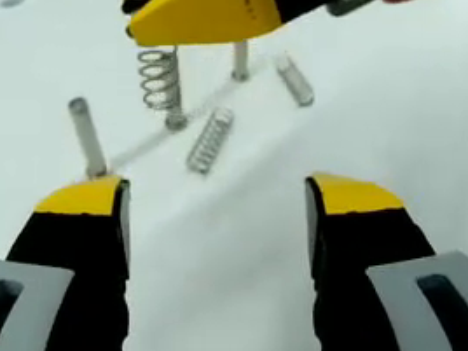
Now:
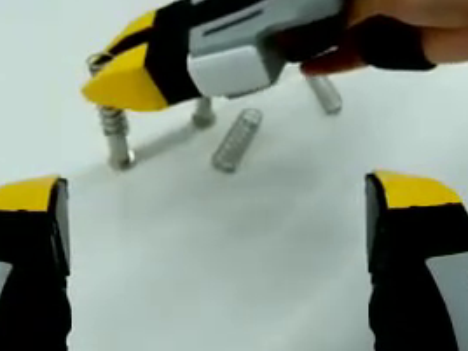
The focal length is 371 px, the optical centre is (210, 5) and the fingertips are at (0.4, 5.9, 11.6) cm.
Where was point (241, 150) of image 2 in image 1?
[215, 150]
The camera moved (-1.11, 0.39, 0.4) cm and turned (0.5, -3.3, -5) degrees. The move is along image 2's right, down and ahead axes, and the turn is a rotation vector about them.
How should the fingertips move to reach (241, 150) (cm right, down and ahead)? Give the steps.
Same point in image 1: (215, 150)
Lens distortion: too large to triangulate
Estimated depth ~ 22.4 cm
Right of the camera ~ 2.0 cm
Down from the camera ~ 9.3 cm
From the fingertips = (right, down, depth) - fingertips = (2.0, 9.3, 22.4) - (0.4, 5.9, 11.6) = (1.6, 3.4, 10.8) cm
Between the fingers? no
